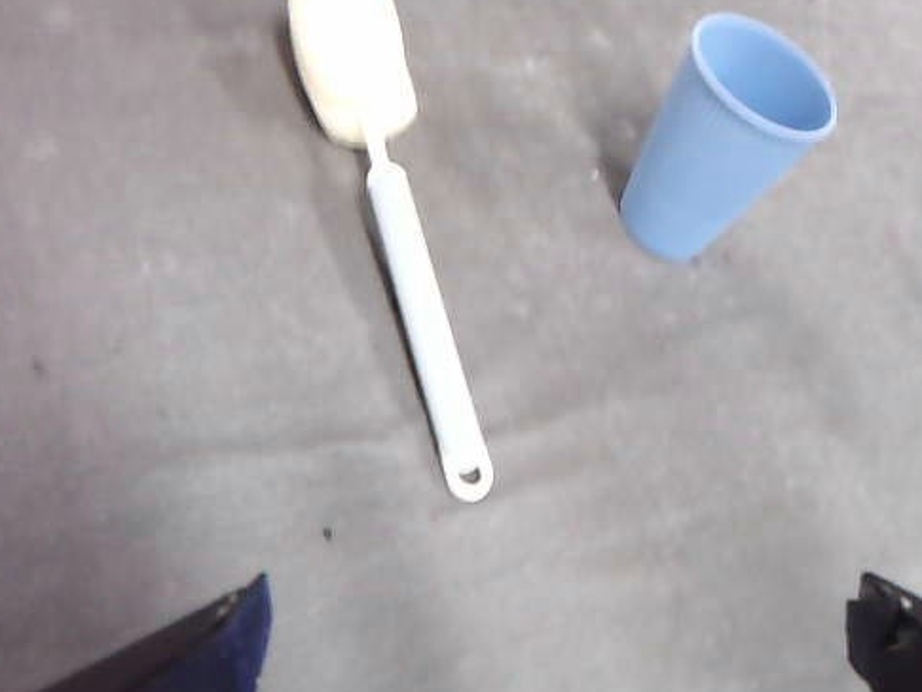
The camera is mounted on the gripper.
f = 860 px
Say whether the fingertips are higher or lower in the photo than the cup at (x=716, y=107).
Lower.
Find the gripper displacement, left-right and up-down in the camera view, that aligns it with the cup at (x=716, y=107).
2.7 inches right, then 2.9 inches up.
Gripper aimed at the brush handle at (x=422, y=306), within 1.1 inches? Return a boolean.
False
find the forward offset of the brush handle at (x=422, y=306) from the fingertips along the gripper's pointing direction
Roughly 10.3 inches.
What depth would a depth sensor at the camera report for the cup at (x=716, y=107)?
Roughly 15.6 inches.
